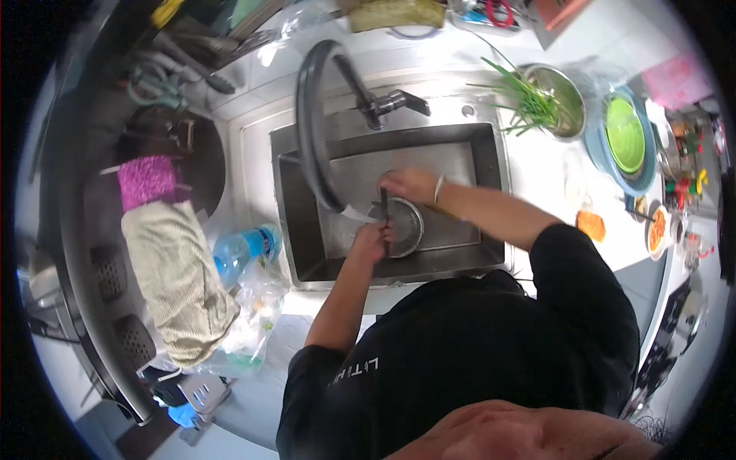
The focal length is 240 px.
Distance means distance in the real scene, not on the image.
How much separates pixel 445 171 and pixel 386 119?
291mm

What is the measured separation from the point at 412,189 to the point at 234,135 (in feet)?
1.714

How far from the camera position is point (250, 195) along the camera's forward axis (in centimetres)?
60.5

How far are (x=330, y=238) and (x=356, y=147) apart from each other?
1.035 feet

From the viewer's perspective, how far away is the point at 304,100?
158 mm

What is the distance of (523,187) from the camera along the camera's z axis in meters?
0.485

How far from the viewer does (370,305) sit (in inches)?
22.61

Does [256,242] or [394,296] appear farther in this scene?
[394,296]

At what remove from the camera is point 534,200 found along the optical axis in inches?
18.83

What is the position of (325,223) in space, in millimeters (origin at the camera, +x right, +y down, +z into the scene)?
(-179, -12, 800)

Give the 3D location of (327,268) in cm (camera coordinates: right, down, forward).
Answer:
(-17.1, 14.2, 79.4)

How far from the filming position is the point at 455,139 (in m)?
0.683

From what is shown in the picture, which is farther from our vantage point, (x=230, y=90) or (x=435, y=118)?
(x=435, y=118)

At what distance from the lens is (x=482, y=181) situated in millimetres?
706

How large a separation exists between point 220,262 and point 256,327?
0.194 m

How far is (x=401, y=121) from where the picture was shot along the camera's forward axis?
20.63 inches

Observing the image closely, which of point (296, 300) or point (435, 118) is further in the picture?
point (296, 300)

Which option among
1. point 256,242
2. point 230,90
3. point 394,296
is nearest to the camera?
point 230,90

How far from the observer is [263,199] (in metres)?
0.598

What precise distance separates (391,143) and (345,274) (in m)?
0.465

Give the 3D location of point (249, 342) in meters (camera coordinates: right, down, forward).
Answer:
(-0.315, 0.284, 0.470)

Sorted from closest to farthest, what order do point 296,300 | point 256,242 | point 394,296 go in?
point 256,242 < point 394,296 < point 296,300

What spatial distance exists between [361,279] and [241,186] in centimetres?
44.1
